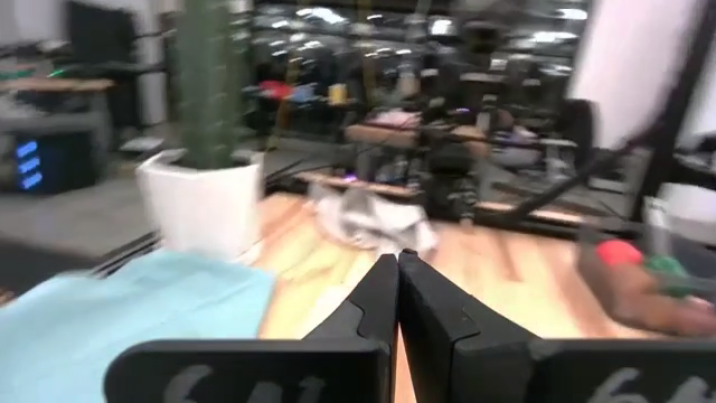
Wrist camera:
Prompt: Is it the case that the surface at x=6, y=215 is closer to the camera than the surface at x=280, y=283?
Response: No

Prompt: Which is at a greater distance from the camera, the surface at x=340, y=321 or the surface at x=2, y=124?
Response: surface at x=2, y=124

Prompt: Depth reading at the surface at x=357, y=258 (centimeters)? Just the number.
Response: 54.1

